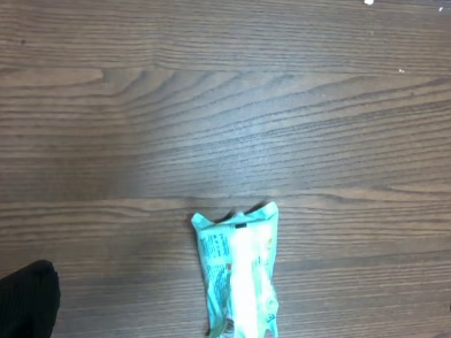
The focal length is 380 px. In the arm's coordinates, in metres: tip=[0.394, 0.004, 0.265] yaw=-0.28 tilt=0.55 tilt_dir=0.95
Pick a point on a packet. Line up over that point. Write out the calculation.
Packet: at (237, 240)
Where the gripper would land: (191, 202)
Gap right in the image ≈ 0.038 m
Gap up in the image ≈ -0.031 m
Image right, in the arm's axes = (cos(yaw), sin(yaw)) = (cos(-0.28), sin(-0.28)) = (0.961, -0.276)
Image up, in the arm's axes = (-sin(yaw), cos(yaw)) = (0.276, 0.961)
Move = gap right × image right + gap up × image up = 0.038 × (0.961, -0.276) + (-0.031) × (0.276, 0.961) = (0.028, -0.040) m
New position = tip + move = (0.394, 0.004) + (0.028, -0.040) = (0.422, -0.036) m
Distance to move = √(0.028² + (-0.040)²) = 0.049 m
Already lined up (within 0.02 m)? 0.049 ≥ 0.02, so no
